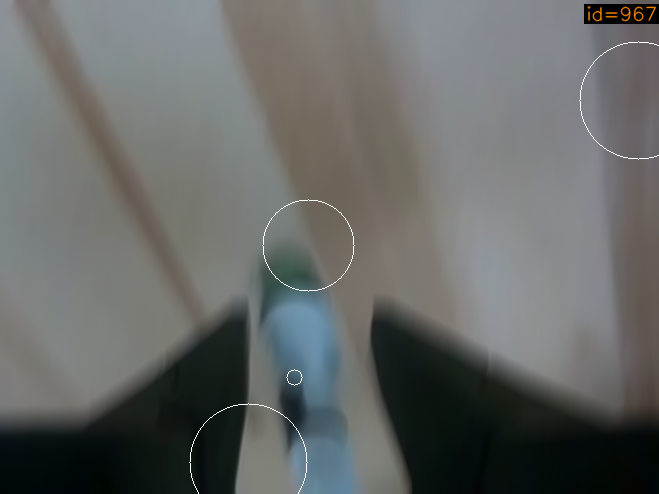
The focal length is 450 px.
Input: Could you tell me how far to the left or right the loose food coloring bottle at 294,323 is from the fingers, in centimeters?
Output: Probably 0.4 centimetres left.
